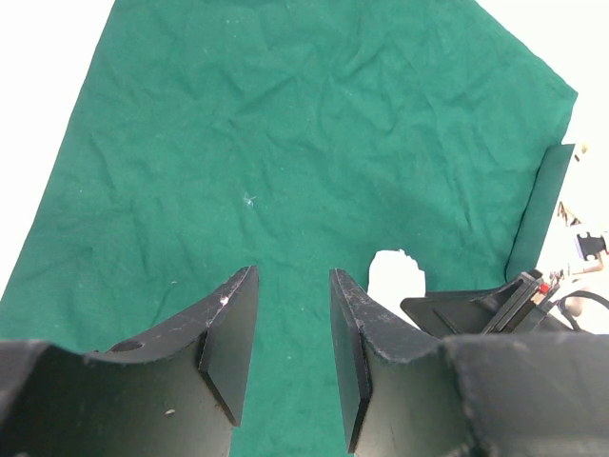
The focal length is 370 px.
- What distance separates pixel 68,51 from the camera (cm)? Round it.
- 28cm.
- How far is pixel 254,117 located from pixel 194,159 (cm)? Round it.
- 7cm.
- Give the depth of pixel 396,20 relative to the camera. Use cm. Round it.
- 41cm.
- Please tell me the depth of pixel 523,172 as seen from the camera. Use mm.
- 518mm.
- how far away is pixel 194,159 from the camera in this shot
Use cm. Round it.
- 33cm.
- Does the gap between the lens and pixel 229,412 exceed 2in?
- Yes.
